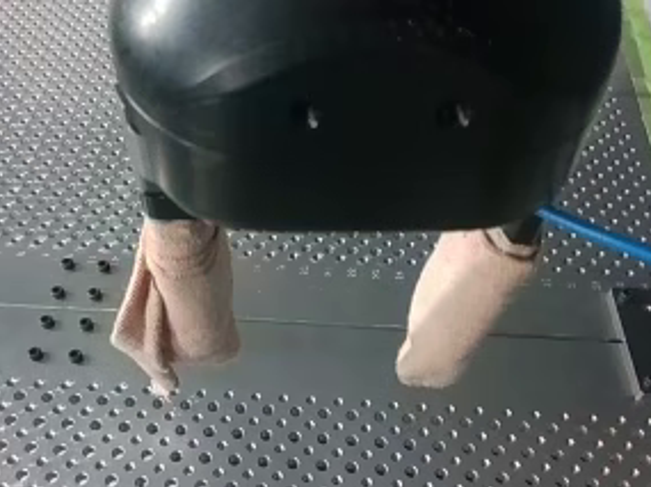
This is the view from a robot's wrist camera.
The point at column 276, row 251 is 0.000 meters above the table.
